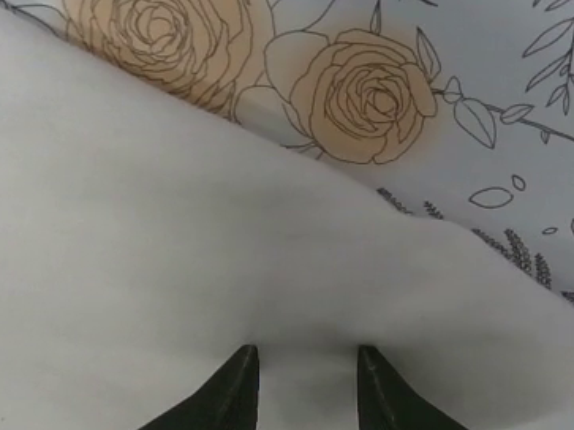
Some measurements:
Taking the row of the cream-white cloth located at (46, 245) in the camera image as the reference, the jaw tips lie below it.
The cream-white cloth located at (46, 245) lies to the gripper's left.
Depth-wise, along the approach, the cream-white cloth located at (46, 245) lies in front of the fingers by 1.6 cm.
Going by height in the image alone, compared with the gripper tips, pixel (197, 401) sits lower.
